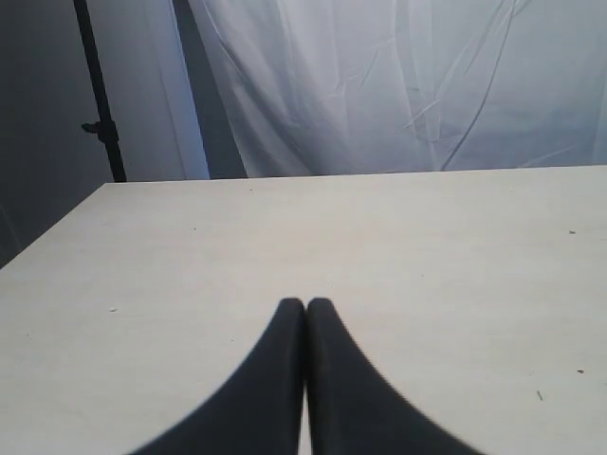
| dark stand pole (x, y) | (99,91) |
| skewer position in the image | no skewer in view |
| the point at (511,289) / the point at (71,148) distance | 0.89 m |
